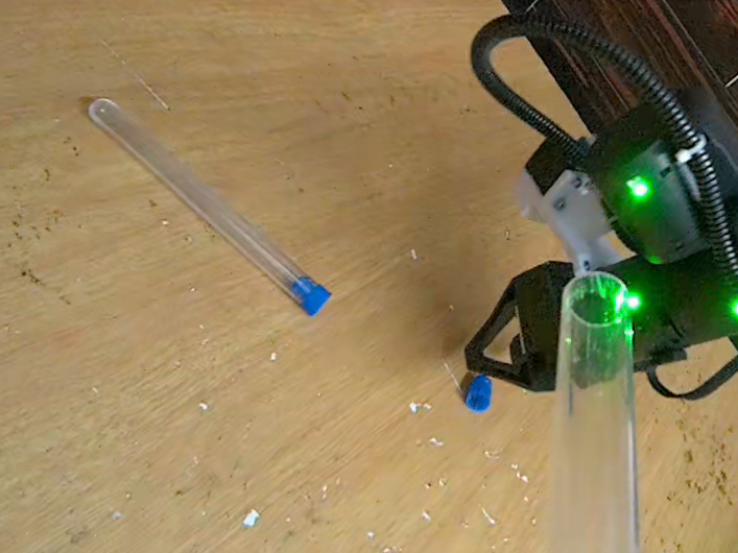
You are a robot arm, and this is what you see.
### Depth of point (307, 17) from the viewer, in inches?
23.1 in, roughly.

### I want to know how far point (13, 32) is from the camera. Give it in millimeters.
That's 440 mm.

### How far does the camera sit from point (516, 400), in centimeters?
The camera is 51.7 cm from point (516, 400).

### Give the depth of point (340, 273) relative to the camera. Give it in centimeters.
Somewhere near 48.4 cm.

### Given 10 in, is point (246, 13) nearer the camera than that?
no

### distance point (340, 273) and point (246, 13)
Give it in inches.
approx 8.1 in

